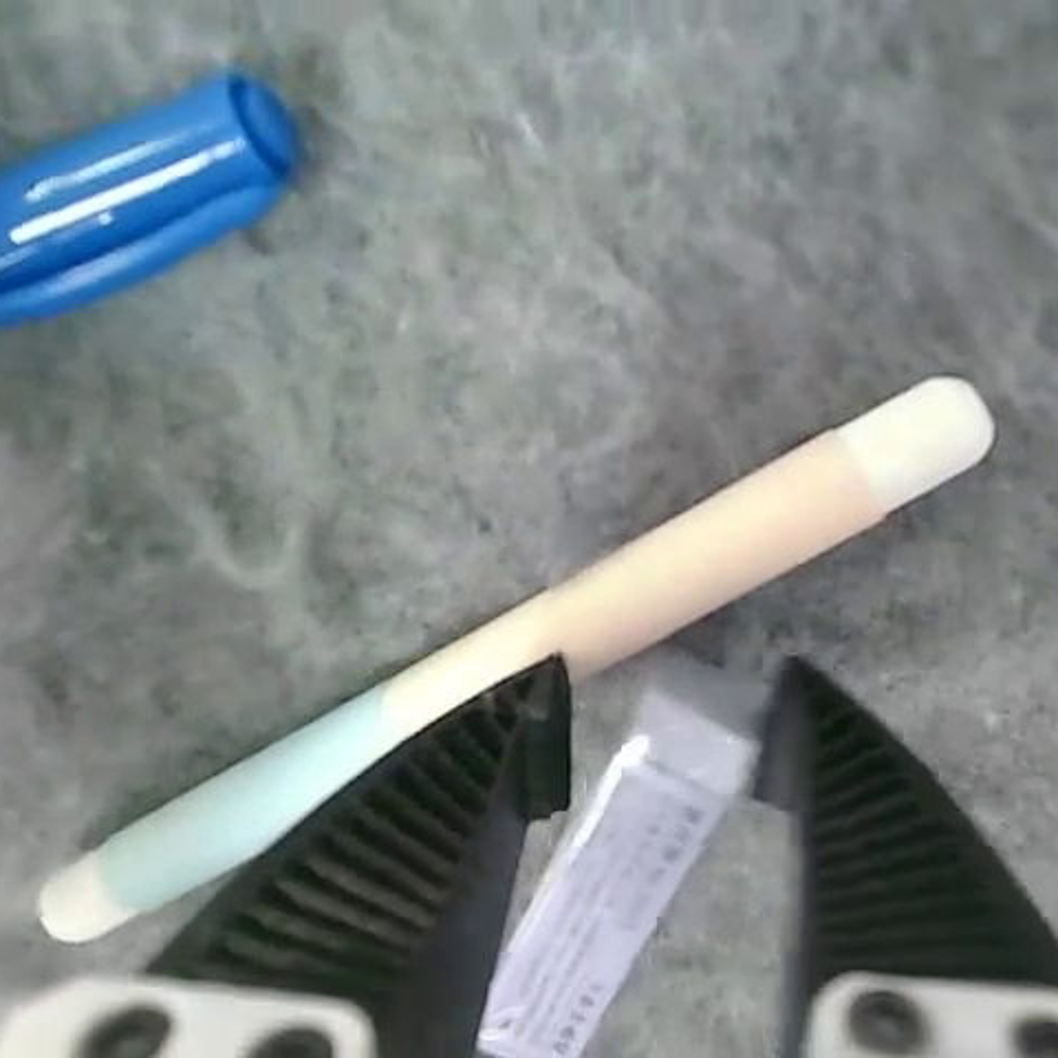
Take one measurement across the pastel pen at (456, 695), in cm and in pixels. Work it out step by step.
Actual size ≈ 14.5 cm
Endpoints: (44, 925), (984, 403)
Size in pixels = sqrt((984 - 44)^2 + (925 - 403)^2) = 1075 px
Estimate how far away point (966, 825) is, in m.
0.099
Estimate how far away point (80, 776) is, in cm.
13.7
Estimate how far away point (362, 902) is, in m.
0.090
